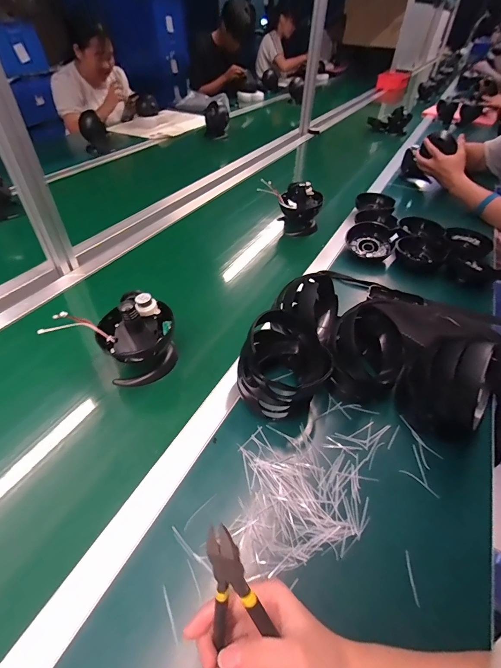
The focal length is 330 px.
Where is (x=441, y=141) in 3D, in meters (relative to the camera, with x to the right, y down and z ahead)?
(0.602, -0.607, 1.040)

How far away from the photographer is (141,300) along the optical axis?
0.51 meters

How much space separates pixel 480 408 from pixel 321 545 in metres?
0.29

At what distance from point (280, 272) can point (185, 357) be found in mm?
486

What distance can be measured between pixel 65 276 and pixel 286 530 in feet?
2.21

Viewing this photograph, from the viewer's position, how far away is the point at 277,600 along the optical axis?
248 millimetres

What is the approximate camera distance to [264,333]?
1.622 feet

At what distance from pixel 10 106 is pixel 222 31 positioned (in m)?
2.30

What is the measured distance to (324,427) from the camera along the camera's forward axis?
18.63 inches

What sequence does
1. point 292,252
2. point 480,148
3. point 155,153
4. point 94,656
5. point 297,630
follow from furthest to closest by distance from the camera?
point 155,153 → point 480,148 → point 292,252 → point 94,656 → point 297,630

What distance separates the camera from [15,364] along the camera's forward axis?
2.606 feet

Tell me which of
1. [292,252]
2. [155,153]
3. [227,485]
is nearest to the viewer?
[227,485]

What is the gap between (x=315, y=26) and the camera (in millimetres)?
1378

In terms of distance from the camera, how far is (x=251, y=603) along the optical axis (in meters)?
0.22

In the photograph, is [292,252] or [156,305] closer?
[156,305]

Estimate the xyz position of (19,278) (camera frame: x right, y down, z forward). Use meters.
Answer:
(-0.509, -0.122, 0.727)

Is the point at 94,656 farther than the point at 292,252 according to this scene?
No

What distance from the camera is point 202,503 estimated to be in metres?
0.40

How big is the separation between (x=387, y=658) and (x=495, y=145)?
1.58m

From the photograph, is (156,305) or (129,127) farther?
(129,127)

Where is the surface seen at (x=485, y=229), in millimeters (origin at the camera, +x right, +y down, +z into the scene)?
(750, -335, 1054)

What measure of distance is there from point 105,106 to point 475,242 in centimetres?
171.4

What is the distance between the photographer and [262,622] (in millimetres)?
222
